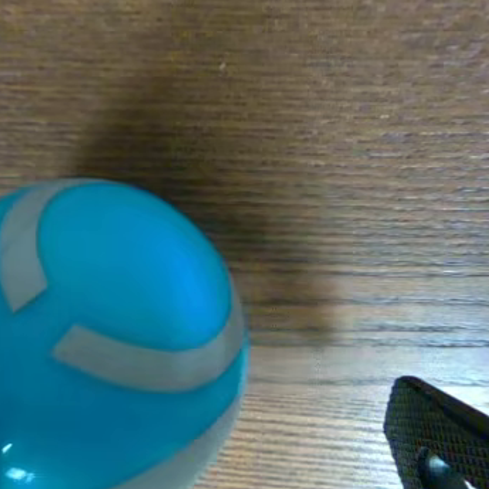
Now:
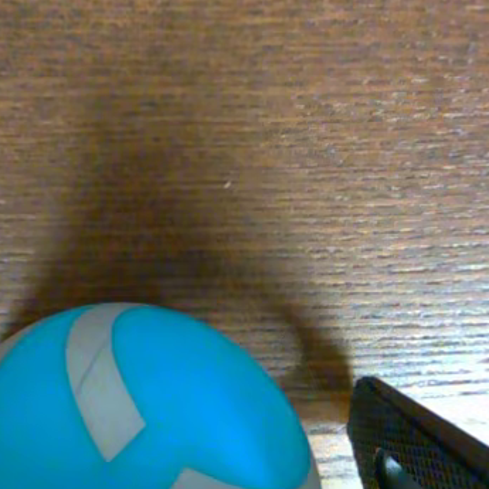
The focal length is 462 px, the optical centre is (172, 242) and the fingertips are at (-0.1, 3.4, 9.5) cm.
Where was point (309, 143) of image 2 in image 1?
[300, 29]
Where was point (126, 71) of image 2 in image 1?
out of view
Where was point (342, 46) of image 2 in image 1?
out of view
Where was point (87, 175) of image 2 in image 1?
[94, 51]
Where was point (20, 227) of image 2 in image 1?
[34, 98]
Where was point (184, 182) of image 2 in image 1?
[183, 61]
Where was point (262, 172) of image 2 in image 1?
[255, 55]
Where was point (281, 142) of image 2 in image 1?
[273, 27]
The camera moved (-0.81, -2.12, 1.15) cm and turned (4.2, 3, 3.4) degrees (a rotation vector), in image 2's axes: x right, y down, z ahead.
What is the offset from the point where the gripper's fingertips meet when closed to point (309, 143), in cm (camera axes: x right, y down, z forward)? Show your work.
Same point in image 1: (300, 29)
Lens distortion: small
With the camera's turn undone = (300, 29) rotated by (-4.2, -3, -3.4) degrees = (260, 65)
Shift in y = 65 - 143 = -78 px
Pixels from centre = 65 - 242 = -177 px
Depth = (focal length * move down - pixels from centre * move ahead) / shift = (462 * (-2.12) - (-177) * 1.15) / (-78) = (-979.44 - (-203.55)) / (-78) = -775.89 / (-78) = 9.9 cm
Right of the camera = (x - centre x) * depth / focal length = (309 - 172) * 9.9 / 462 = 2.9 cm
Down from the camera = (y - centre y) * depth / focal length = (143 - 242) * 9.9 / 462 = -2.1 cm
From the fingertips = (right, down, depth) - fingertips = (2.9, -2.1, 9.9) - (-0.1, 3.4, 9.5) = (3.0, -5.5, 0.4) cm
Between the fingers? no
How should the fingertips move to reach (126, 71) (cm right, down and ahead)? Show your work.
Same point in image 1: out of view, so can't triangulate
Depth ~ 9.6 cm
Right of the camera = (x - centre x) * depth / focal length = (126 - 172) * 9.6 / 462 = -1.0 cm
Down from the camera = (y - centre y) * depth / focal length = (71 - 242) * 9.6 / 462 = -3.6 cm
From the fingertips = (right, down, depth) - fingertips = (-1.0, -3.6, 9.6) - (-0.1, 3.4, 9.5) = (-0.9, -7.0, 0.1) cm
Between the fingers? no
